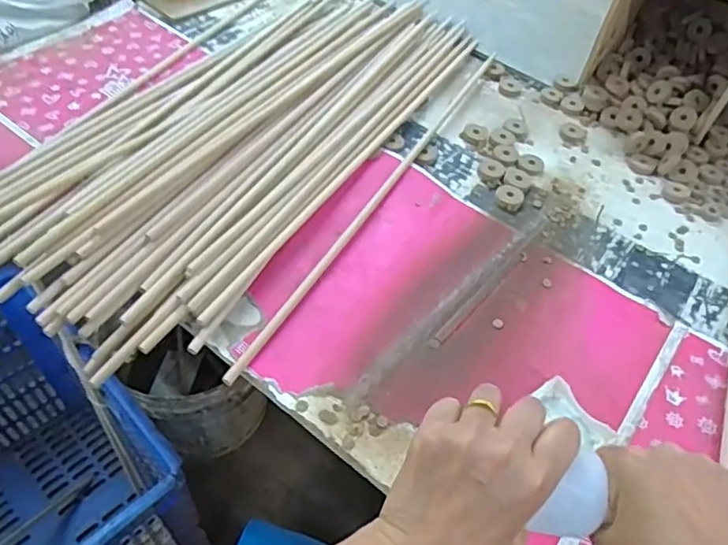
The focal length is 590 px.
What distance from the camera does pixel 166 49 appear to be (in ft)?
2.78

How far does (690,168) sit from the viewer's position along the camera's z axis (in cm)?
78.2

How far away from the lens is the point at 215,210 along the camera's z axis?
24.23 inches

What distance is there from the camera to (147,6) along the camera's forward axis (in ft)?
3.02

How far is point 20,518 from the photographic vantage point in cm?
103.5

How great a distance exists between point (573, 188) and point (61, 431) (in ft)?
3.33

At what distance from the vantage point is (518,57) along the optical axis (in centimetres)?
92.0

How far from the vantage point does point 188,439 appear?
103.6cm

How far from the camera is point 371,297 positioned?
61.4 cm

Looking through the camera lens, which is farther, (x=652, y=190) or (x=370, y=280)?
(x=652, y=190)

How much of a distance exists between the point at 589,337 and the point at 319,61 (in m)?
0.52

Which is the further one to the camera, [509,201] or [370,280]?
[509,201]

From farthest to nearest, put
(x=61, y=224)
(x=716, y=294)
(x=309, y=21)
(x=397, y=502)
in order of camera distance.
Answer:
(x=309, y=21) > (x=716, y=294) > (x=61, y=224) > (x=397, y=502)

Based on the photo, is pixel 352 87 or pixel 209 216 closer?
pixel 209 216

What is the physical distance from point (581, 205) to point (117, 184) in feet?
1.79

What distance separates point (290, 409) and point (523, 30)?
766mm

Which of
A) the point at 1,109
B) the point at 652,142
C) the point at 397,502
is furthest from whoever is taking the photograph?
the point at 652,142

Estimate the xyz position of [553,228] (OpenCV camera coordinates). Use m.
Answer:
(0.229, -0.053, 0.704)

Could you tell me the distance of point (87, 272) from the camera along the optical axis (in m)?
0.55

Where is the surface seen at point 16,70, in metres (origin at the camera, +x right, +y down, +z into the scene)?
(-0.463, -0.270, 0.788)

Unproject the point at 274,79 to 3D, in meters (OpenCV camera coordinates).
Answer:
(-0.119, -0.258, 0.782)

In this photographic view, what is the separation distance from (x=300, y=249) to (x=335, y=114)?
219mm

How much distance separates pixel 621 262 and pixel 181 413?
2.221ft
